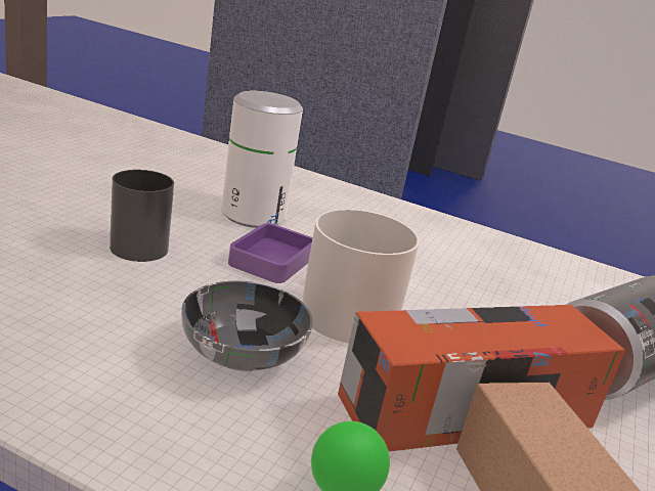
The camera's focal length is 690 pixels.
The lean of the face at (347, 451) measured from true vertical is 53°.
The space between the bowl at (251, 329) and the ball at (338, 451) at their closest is 7.0 centimetres.
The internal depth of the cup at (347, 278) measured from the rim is 7.4 centimetres.
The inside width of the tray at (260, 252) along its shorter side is 4.9 centimetres.
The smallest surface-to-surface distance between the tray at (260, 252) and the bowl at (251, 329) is 6.9 centimetres.
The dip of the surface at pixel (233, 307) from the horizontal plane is 51°.
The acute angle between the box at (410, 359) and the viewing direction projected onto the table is 66°.
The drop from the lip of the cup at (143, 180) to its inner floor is 5.8 centimetres.
